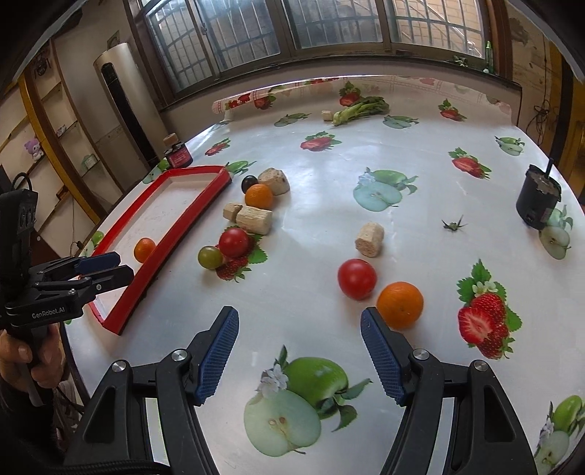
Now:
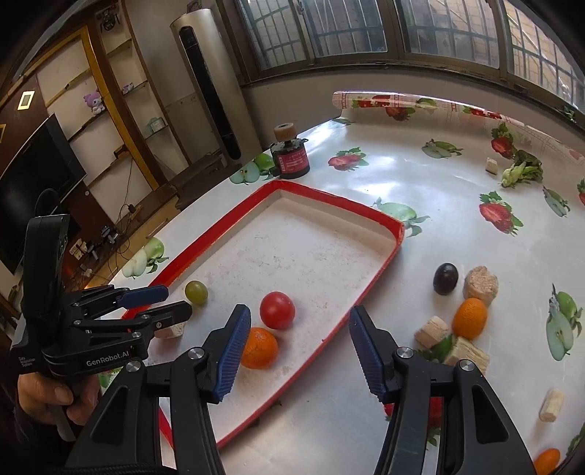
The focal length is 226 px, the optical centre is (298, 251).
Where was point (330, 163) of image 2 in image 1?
[206, 153]
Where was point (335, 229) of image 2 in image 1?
[196, 187]
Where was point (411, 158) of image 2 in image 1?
[263, 132]
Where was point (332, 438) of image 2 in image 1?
[180, 288]
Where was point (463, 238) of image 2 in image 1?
[278, 164]
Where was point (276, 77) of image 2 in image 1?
[189, 97]
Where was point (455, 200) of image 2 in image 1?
[282, 146]
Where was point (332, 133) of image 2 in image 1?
[213, 133]
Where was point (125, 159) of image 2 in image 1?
[67, 199]
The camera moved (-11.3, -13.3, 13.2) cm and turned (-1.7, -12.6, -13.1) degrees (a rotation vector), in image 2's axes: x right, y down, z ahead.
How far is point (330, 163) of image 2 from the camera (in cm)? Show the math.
In image 1: (206, 153)
Lens distortion: too large to triangulate
Depth ≈ 38.1 cm
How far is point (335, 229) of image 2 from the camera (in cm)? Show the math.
In image 1: (196, 187)
Lens distortion: too large to triangulate
Depth ≈ 26.5 cm
